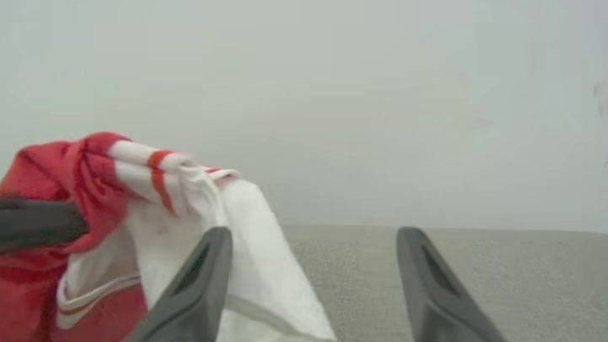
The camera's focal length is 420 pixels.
i need the depth for the spot at pixel (x=13, y=44)
Options: 87.6 cm | 43.3 cm | 61.6 cm | 30.4 cm
61.6 cm

Could you tell me how far apart the spot at pixel (x=366, y=139) and the spot at pixel (x=603, y=221) really are?
Options: 38.0 cm | 25.6 cm
38.0 cm

What distance separates the spot at pixel (x=419, y=146) from the camera?
Options: 59.9 cm | 548.7 cm | 262.2 cm | 125.3 cm
59.9 cm

What's the camera's distance to the spot at pixel (x=84, y=91)?
Options: 95.4 cm | 62.7 cm | 145.3 cm
62.7 cm

How far apart, point to point, are the spot at pixel (x=84, y=91) and the spot at pixel (x=483, y=202)?
Options: 129.4 cm | 563.9 cm | 270.1 cm | 62.0 cm
62.0 cm

If I'm looking through this camera, how far away is the spot at pixel (x=603, y=221)?
Options: 60.2 cm | 36.4 cm | 22.0 cm | 13.3 cm
60.2 cm

What's the distance to the spot at pixel (x=483, y=202) from the camera position?
Options: 186.7 cm | 61.4 cm | 107.1 cm | 35.2 cm
61.4 cm

How far is the spot at pixel (x=425, y=38) away from the spot at pixel (x=13, y=44)?
Options: 27.8 cm | 58.7 cm | 40.4 cm | 19.1 cm
58.7 cm

